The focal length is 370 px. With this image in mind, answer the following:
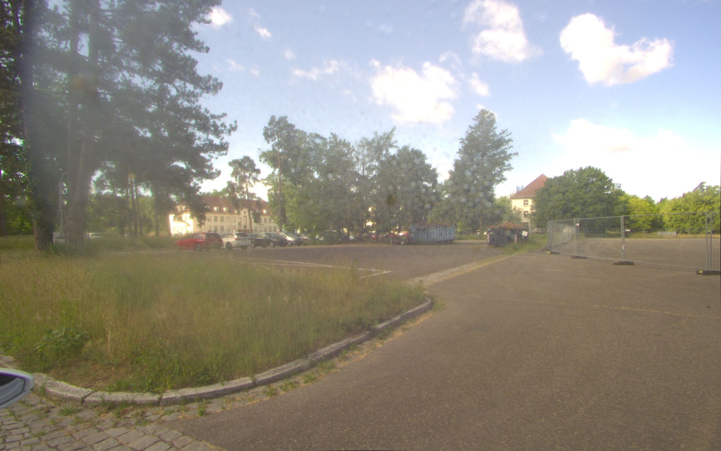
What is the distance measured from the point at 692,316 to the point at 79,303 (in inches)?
392

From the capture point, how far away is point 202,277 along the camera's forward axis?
704 centimetres

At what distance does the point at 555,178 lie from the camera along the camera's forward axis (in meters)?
71.9

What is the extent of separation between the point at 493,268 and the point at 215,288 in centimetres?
1108

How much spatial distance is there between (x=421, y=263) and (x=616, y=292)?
8340mm

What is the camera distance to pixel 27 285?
5.85 m

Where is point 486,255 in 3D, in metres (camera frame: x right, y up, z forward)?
(7.51, -1.34, 22.11)

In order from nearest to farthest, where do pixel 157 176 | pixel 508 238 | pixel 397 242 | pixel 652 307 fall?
1. pixel 652 307
2. pixel 157 176
3. pixel 508 238
4. pixel 397 242

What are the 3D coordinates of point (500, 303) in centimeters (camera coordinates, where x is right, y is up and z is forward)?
(296, -144, 785)

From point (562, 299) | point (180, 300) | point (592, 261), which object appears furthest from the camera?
point (592, 261)

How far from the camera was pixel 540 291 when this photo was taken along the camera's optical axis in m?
9.27

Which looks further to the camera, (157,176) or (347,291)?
(157,176)

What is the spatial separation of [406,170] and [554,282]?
75.9ft

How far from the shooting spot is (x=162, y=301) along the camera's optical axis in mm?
6805

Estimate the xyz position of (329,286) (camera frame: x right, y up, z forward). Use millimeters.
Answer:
(-616, -1030, 7331)

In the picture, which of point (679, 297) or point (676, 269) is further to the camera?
point (676, 269)

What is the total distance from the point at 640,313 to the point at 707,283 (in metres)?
5.71

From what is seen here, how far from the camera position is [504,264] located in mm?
16099

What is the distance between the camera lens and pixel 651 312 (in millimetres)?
6703

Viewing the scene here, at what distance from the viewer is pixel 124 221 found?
257 feet

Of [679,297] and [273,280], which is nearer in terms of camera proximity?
[273,280]

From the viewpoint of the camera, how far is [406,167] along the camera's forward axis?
33687 mm

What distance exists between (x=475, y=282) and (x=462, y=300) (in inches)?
121
